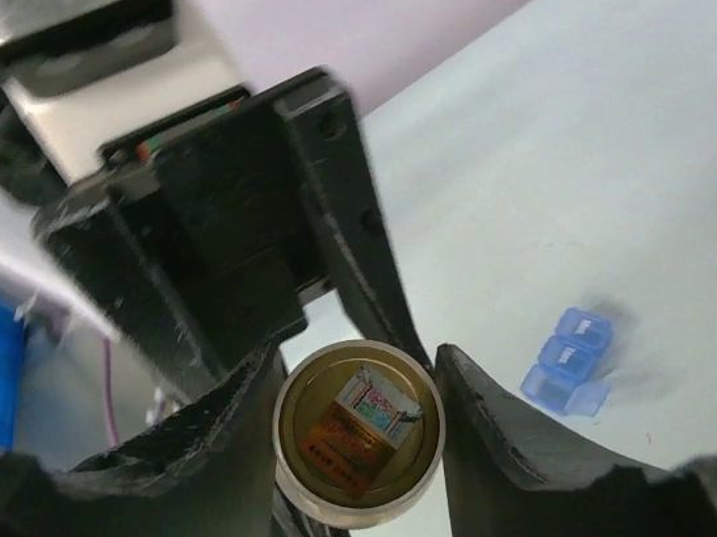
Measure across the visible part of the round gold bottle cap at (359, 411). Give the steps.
Real span ≈ 4.0 cm
Edges: (359, 340), (359, 527)
Apparent span = 527 − 340 = 187 px
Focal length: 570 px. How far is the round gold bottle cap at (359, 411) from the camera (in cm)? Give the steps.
Depth = focal length × real span / apparent span = 570 × 4.0 / 187 = 12.2 cm
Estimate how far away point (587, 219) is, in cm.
54.0
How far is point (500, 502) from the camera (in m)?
0.070
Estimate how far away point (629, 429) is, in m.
0.425
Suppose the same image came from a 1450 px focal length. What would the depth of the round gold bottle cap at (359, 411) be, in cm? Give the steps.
Depth = focal length × real span / apparent span = 1450 × 4.0 / 187 = 31.0 cm
